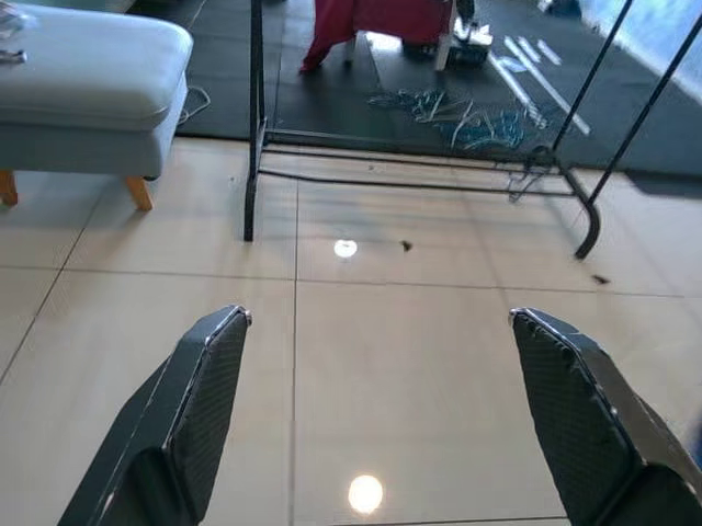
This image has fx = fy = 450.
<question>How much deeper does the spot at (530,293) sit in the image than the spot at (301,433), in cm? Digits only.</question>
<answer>35.7</answer>
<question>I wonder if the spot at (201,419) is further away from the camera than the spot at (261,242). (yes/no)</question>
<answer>No.</answer>
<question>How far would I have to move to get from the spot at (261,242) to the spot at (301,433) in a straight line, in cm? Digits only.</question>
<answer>51.4</answer>
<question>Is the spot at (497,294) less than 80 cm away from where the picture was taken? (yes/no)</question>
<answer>No.</answer>
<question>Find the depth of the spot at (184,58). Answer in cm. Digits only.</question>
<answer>119.6</answer>
